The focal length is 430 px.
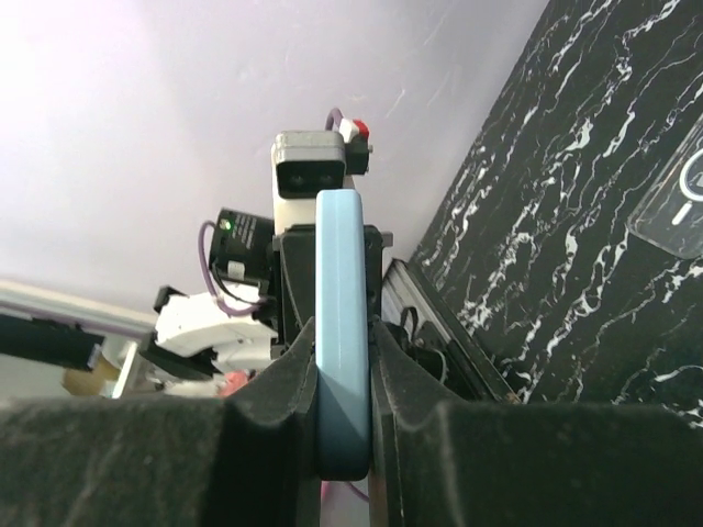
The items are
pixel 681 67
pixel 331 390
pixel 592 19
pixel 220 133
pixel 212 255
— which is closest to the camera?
pixel 331 390

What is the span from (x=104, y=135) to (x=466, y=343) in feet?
2.106

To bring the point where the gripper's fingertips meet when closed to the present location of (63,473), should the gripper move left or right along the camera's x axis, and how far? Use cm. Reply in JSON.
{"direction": "left", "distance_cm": 1.9}

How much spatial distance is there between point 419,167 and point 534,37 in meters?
0.273

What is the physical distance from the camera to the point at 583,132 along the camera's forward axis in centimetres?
51.9

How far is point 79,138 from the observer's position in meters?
0.675

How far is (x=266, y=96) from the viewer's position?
27.51 inches

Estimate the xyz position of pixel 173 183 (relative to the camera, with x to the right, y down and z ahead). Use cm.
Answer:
(-30.6, -14.3, 73.2)

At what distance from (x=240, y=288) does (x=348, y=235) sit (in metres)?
0.359

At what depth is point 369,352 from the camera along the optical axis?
10.6 cm

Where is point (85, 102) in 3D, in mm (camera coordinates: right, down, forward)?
(-410, -254, 654)

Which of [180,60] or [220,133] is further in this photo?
[220,133]

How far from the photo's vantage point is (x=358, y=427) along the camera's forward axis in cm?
9.2

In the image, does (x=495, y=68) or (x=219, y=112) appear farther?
(x=495, y=68)

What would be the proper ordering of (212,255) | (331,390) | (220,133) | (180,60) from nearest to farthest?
(331,390) → (212,255) → (180,60) → (220,133)

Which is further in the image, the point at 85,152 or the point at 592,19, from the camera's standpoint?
the point at 85,152

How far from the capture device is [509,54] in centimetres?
73.0

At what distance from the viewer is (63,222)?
2.381ft

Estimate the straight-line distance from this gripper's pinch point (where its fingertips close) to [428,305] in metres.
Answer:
0.589

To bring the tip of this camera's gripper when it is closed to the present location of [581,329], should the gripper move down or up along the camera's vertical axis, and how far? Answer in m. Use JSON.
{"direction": "down", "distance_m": 0.044}

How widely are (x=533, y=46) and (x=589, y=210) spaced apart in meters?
0.343

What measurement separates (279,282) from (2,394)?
11.167 feet

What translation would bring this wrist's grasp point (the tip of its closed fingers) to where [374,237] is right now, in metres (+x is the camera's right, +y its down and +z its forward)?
(0.015, -0.038, 0.117)

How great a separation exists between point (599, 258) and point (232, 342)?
0.440m

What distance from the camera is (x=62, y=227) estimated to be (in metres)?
0.730

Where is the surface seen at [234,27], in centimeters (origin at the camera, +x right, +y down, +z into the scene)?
(-17.8, -36.4, 64.7)

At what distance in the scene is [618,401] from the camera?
0.382 metres
